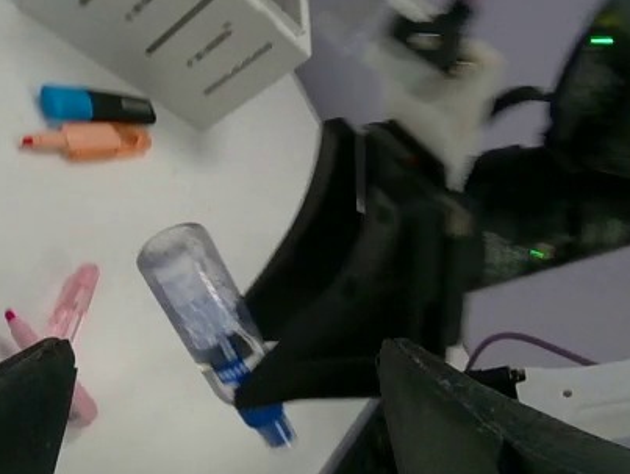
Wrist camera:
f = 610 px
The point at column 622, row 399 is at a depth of 469 mm.
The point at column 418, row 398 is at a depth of 118 mm.
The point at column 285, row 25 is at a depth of 482 mm.
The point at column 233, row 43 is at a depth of 482 mm.
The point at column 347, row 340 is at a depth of 263 mm.
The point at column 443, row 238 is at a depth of 237 mm.
